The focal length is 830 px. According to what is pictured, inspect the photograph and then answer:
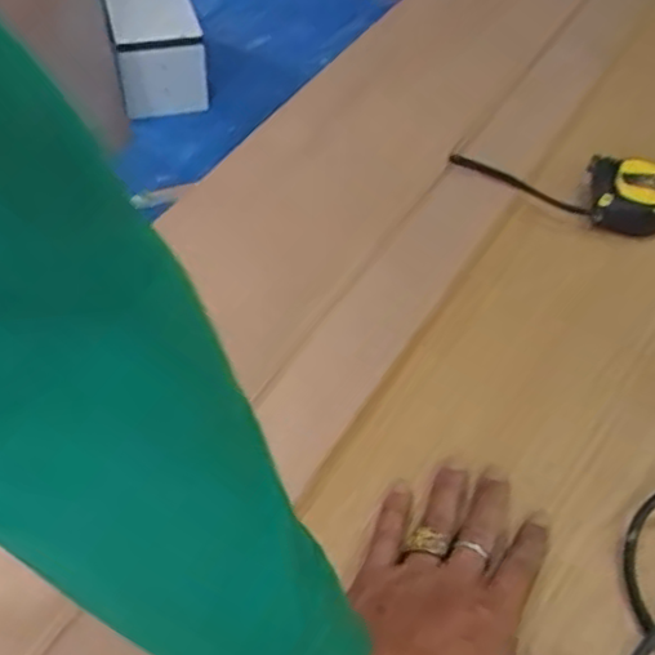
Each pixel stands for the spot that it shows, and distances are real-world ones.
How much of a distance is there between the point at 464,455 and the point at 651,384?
0.156m

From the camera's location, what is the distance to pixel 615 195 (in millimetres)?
688

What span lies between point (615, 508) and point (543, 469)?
49mm

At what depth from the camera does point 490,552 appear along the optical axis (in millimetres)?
461

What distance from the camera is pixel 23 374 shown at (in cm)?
23.3

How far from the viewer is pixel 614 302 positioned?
642 mm

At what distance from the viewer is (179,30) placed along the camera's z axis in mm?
1801

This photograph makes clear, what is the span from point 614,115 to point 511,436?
612mm

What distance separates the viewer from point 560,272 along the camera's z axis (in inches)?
25.82

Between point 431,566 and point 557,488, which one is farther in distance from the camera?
point 557,488

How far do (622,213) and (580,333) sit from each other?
4.62 inches

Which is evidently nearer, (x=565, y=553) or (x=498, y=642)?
(x=498, y=642)

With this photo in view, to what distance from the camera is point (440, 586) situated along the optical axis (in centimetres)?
43.7

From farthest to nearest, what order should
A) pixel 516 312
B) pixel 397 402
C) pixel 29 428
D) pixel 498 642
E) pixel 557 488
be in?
pixel 516 312
pixel 397 402
pixel 557 488
pixel 498 642
pixel 29 428

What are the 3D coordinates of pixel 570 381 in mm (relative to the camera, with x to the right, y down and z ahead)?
(175, 39, 596)

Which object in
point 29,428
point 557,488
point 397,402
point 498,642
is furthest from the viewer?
point 397,402

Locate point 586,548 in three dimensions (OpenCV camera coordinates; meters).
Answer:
(0.154, 0.132, 0.492)

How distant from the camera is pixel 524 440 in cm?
55.4

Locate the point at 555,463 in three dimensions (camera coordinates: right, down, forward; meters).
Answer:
(0.148, 0.088, 0.535)

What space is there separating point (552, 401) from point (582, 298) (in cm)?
11.2

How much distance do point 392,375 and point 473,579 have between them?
18.5 cm

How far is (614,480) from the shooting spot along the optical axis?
1.715 feet

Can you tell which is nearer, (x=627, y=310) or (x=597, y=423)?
(x=597, y=423)
